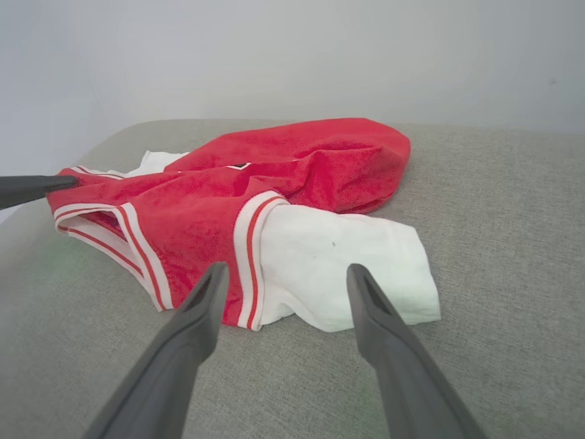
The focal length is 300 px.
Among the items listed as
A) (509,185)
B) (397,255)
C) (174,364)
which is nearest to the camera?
(174,364)

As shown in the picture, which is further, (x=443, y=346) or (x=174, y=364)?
(x=443, y=346)

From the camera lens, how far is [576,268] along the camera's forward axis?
0.606 feet

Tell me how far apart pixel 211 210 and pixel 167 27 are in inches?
26.19

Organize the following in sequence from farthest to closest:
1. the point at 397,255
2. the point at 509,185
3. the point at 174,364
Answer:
the point at 509,185 > the point at 397,255 > the point at 174,364

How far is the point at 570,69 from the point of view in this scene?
40.3 centimetres

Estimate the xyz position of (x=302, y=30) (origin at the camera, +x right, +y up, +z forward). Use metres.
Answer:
(0.018, 0.337, 0.536)

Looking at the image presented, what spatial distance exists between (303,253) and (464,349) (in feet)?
0.342

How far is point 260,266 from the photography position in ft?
0.631

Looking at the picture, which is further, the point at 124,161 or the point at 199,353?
the point at 124,161

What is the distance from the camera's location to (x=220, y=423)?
0.181 metres

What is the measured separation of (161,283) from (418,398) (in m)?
0.210

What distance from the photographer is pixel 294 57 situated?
580mm

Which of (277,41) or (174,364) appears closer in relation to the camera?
(174,364)

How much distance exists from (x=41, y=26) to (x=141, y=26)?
1.200 ft

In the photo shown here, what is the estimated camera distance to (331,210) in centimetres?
23.6

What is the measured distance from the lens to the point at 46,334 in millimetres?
273

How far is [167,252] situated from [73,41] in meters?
0.977

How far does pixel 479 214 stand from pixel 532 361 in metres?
0.105

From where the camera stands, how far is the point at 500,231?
213 millimetres

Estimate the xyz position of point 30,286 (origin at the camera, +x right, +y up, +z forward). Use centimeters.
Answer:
(-29.7, -7.7, 32.5)

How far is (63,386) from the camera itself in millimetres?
233

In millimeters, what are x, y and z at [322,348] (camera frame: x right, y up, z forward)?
(18, -82, 191)
